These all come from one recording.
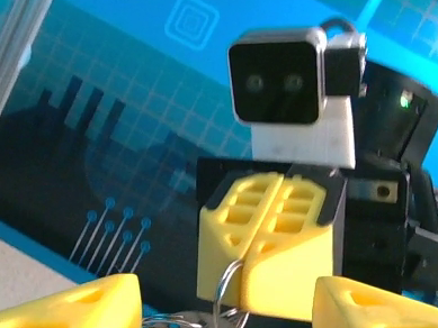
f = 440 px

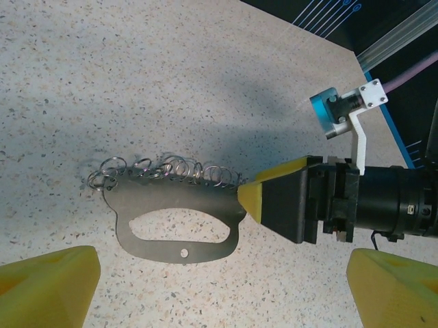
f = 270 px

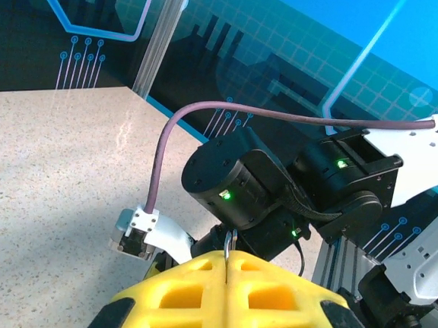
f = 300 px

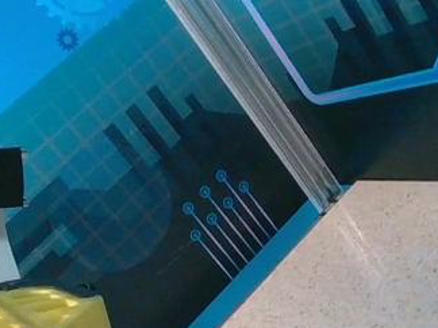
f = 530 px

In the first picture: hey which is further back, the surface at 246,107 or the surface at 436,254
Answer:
The surface at 436,254 is farther.
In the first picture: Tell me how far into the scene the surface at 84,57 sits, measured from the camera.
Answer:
Looks like 742 mm.
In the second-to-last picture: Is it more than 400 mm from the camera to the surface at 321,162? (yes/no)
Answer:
no
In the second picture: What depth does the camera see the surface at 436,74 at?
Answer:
594 mm or so.
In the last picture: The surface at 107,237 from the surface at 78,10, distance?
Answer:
Roughly 315 mm.
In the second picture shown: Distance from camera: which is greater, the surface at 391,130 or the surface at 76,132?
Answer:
The surface at 391,130 is the farther one.
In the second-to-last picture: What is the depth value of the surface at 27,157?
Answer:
Estimated at 483 mm.
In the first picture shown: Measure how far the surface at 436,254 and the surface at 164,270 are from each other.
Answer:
Best guess: 582 mm.
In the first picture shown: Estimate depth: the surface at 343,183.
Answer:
It's about 179 mm away.
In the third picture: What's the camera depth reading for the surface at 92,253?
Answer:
402 mm.
